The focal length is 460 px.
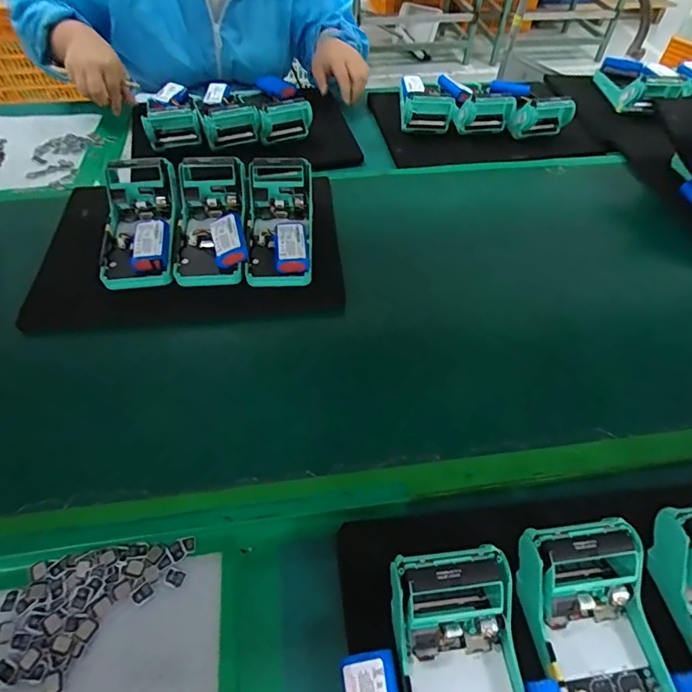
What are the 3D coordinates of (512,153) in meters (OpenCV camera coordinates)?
(0.285, -0.329, 0.783)

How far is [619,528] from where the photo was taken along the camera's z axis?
0.31m

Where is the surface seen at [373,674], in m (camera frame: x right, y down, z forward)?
(0.017, 0.212, 0.295)

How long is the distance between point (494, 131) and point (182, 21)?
60.4 cm

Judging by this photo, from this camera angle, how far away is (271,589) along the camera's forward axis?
0.35 metres

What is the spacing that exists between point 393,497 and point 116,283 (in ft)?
1.19

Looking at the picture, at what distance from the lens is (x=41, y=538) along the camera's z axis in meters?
0.35

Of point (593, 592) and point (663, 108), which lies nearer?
point (593, 592)

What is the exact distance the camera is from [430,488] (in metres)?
0.39

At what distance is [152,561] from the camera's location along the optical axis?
357mm

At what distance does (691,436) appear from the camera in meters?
0.42

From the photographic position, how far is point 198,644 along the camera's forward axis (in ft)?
1.07

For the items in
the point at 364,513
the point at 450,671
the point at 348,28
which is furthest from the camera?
the point at 348,28

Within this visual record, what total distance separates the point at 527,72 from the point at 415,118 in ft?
3.96

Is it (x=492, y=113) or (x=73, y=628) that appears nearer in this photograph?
(x=73, y=628)

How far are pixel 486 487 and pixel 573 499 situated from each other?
77 mm

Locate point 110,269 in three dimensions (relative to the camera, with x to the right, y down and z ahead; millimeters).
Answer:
(-257, -84, 500)

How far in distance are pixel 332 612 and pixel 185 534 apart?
0.430 ft

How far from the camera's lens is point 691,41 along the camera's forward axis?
1.57 m

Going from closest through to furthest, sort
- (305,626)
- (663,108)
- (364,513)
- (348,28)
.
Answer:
(305,626) → (364,513) → (663,108) → (348,28)

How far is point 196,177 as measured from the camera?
1.883ft

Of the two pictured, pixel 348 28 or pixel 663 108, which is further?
pixel 348 28

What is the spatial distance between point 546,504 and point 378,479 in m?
0.15
